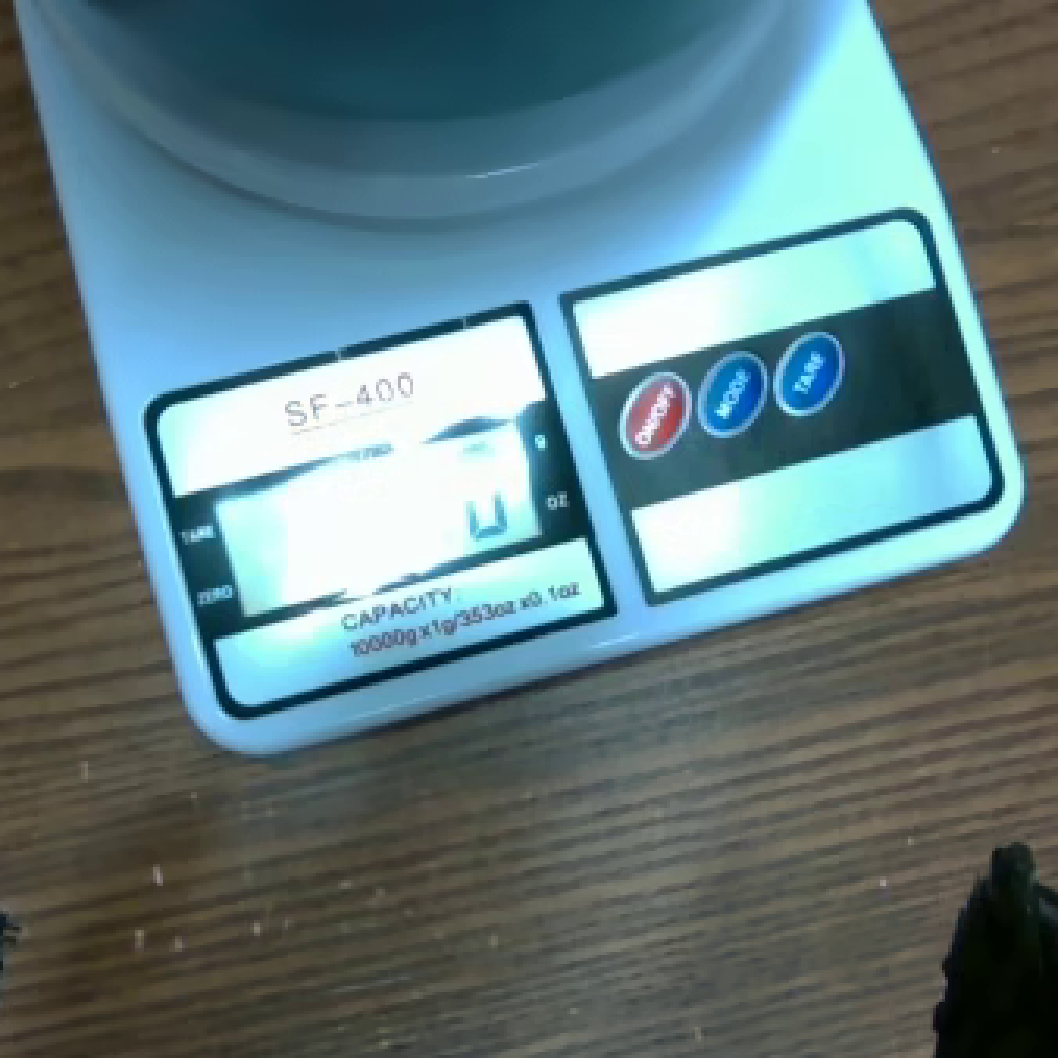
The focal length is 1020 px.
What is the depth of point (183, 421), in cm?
17.1
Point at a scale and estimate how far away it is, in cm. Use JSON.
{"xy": [555, 402], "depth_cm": 17.5}
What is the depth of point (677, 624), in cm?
17.5
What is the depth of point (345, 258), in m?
0.174
